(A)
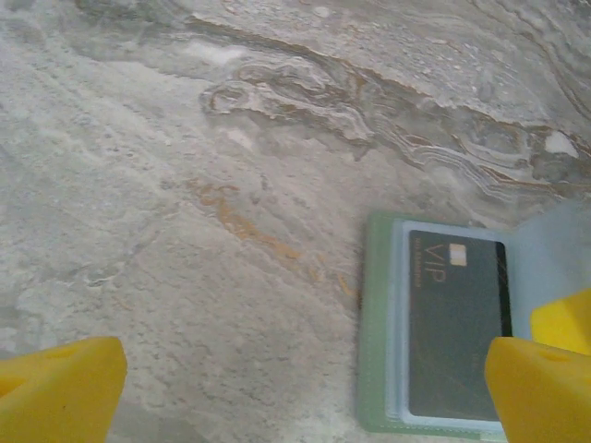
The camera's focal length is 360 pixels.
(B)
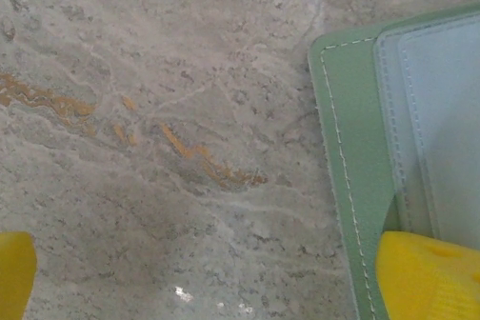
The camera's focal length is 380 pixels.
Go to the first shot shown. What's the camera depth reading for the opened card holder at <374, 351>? I'd say 0.171 m.
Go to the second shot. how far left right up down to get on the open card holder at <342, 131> Correction is 0.035 m right and 0.026 m up.
